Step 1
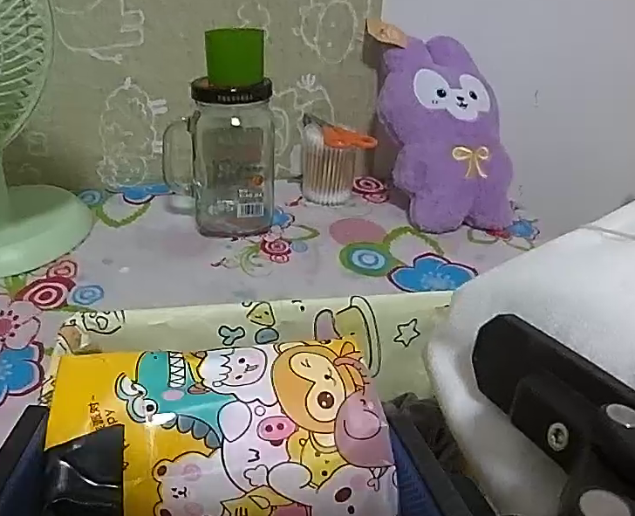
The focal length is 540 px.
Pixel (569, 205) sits 76.3 cm from the camera.
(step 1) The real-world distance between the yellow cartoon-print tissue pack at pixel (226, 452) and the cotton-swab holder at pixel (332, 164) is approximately 47.4 cm.
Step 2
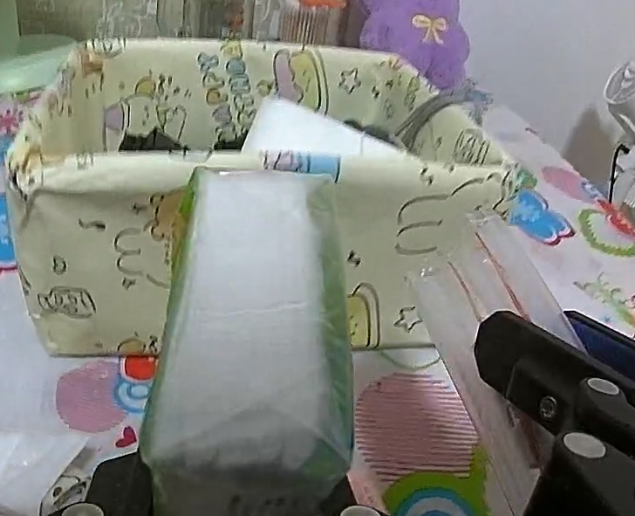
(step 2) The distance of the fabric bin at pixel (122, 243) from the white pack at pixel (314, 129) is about 11.8 cm.
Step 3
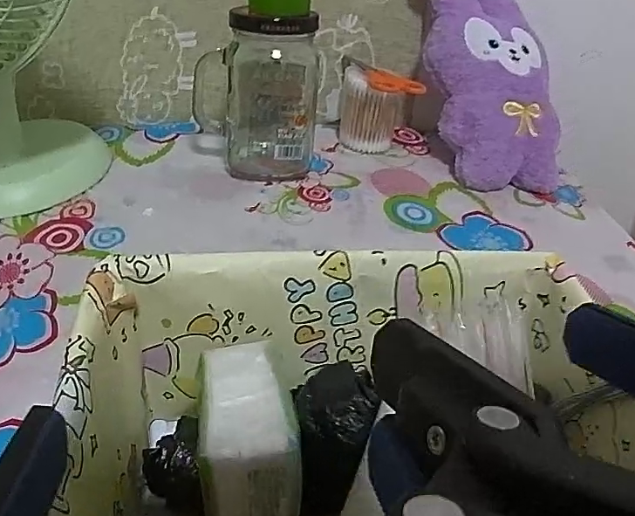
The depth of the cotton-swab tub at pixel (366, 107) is 50.3 cm.
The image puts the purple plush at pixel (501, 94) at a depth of 47.0 cm.
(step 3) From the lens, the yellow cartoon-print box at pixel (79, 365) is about 14.3 cm away.
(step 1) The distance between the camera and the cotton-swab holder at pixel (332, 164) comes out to 55.3 cm.
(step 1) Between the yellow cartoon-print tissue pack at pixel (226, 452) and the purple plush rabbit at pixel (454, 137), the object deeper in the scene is the purple plush rabbit.
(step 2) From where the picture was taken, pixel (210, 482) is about 6.3 cm away.
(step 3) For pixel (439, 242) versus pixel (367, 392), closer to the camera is pixel (367, 392).
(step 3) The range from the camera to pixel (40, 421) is 9.5 cm.
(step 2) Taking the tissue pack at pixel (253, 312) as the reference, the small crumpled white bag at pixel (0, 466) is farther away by 8.4 cm.
